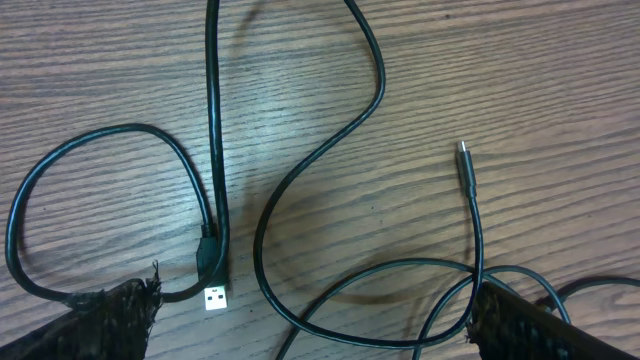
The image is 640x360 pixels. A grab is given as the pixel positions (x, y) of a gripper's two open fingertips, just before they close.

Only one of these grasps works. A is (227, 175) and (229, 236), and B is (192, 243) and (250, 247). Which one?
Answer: B

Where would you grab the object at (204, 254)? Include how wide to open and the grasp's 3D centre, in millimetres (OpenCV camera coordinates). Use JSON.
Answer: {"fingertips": [[200, 210], [254, 215]], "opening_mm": 29, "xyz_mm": [-49, 19, 180]}

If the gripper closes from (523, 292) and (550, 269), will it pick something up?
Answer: Yes

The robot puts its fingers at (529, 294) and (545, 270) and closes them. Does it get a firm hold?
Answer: Yes

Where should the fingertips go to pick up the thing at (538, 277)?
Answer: [[524, 297], [548, 263]]

